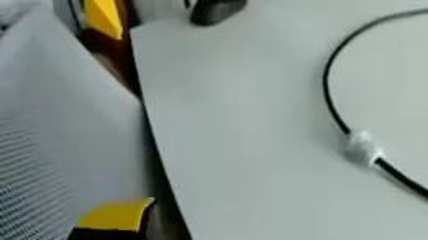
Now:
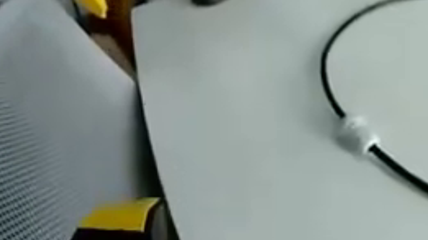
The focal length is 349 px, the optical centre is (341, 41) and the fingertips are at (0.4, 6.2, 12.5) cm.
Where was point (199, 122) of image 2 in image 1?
[208, 141]
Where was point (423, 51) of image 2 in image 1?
[420, 67]
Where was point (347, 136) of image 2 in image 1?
[353, 150]
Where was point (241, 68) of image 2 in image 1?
[245, 87]
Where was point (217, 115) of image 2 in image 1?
[225, 134]
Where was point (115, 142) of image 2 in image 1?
[127, 162]
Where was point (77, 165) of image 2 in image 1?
[94, 186]
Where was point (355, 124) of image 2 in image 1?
[360, 138]
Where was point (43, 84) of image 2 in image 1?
[56, 107]
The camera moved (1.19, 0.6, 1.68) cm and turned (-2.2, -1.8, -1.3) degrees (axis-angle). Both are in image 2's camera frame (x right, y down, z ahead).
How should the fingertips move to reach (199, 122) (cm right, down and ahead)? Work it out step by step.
Match in image 1: (208, 141)
Lens distortion: large, but it mostly cancels out here
Without the rotation = (208, 141) rotated by (2.2, 1.8, 1.3) degrees = (220, 123)
Parallax in x = 220 − 199 = 21 px
Pixels from centre = 220 − 341 = -121 px
Depth = (focal length × move right − pixels from centre × move ahead) ÷ parallax = (349 × 1.19 − (-121) × 1.68) ÷ 21 = (415.31 − (-203.28)) ÷ 21 = 618.59 ÷ 21 = 29.5 cm
Right of the camera ≈ -12.9 cm
Down from the camera ≈ 7.4 cm
From the fingertips = (right, down, depth) − fingertips = (-12.9, 7.4, 29.5) − (0.4, 6.2, 12.5) = (-13.3, 1.2, 17.0) cm
Is that point where the fingertips would close? no
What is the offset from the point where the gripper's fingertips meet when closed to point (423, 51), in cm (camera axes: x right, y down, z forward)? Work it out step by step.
Match in image 1: (420, 67)
Lens distortion: small
Without the rotation = (420, 67) rotated by (2.2, 1.8, 1.3) degrees = (431, 56)
Parallax in x = 431 − 423 = 8 px, too small to triangulate
Depth by eye ≈ 36.1 cm
Right of the camera ≈ 8.7 cm
Down from the camera ≈ 1.1 cm
From the fingertips = (right, down, depth) − fingertips = (8.7, 1.1, 36.1) − (0.4, 6.2, 12.5) = (8.3, -5.1, 23.6) cm
Is that point where the fingertips would close? no
